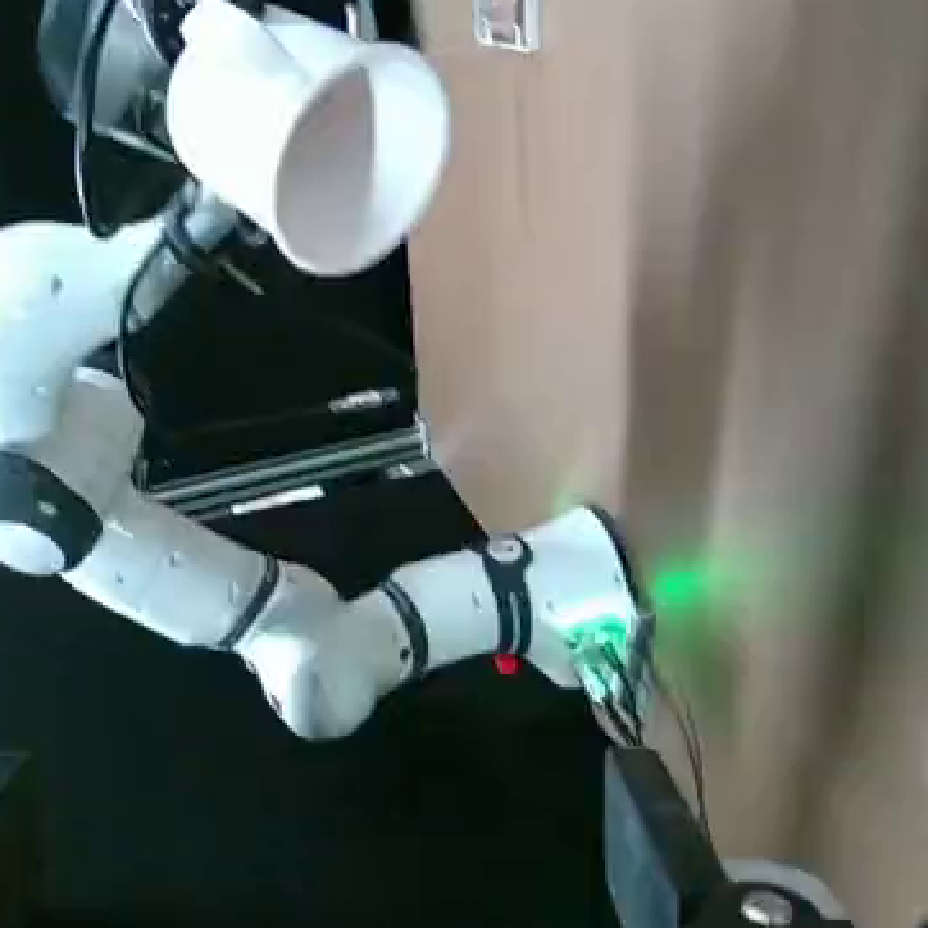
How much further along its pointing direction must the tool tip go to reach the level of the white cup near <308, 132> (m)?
around 0.256m

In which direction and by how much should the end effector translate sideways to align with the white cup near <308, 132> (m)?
left by 0.022m

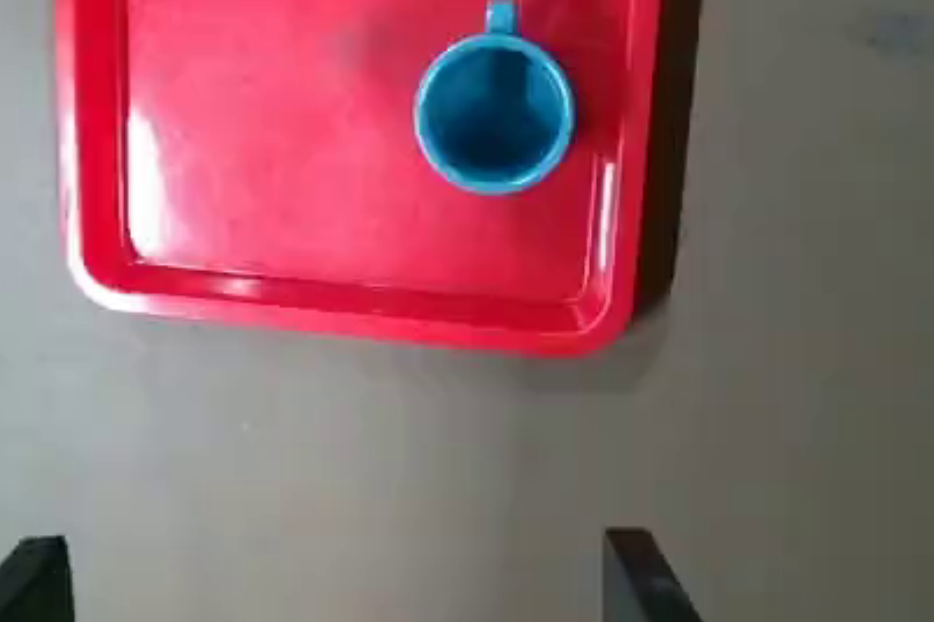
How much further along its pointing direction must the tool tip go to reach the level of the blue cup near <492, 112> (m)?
around 0.351m

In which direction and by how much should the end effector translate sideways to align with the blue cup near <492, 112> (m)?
right by 0.061m

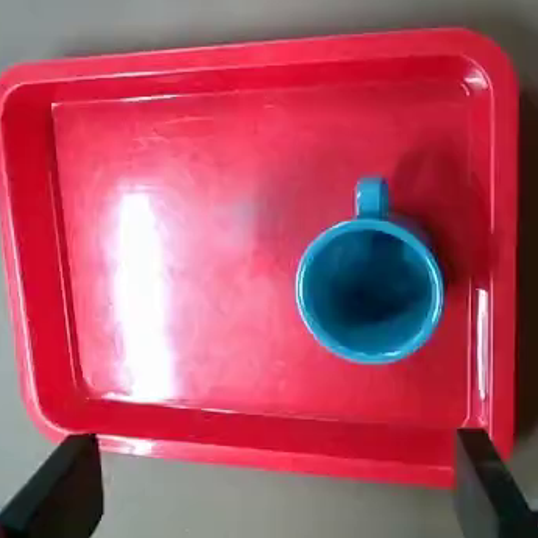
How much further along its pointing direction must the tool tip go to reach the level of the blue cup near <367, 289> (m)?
around 0.217m

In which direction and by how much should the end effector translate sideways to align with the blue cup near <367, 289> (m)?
right by 0.040m

